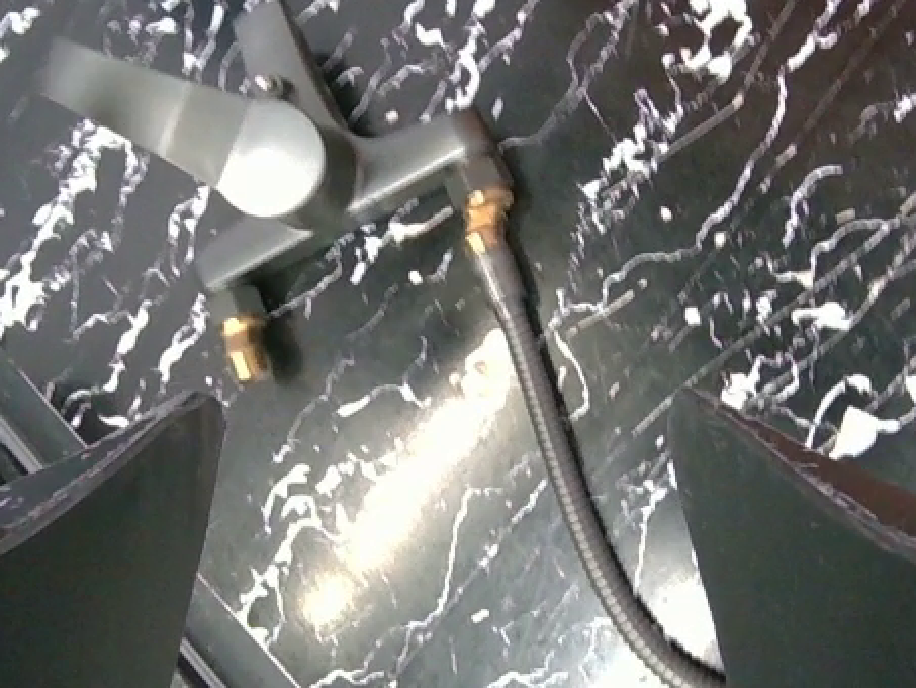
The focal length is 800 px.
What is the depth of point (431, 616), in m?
0.368
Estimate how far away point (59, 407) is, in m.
0.472
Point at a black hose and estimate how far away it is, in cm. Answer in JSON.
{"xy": [680, 670], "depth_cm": 32.5}
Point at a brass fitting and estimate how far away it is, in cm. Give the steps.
Pixel: (241, 328)
Opposite edges: (242, 314), (248, 380)
Size in pixels = sqrt((248 - 242)**2 + (380 - 314)**2) = 66 px
Actual size ~ 3.4 cm
Depth = focal length * actual size / size in pixels = 800 * 3.4 / 66 = 41.2 cm
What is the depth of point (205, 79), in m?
0.477
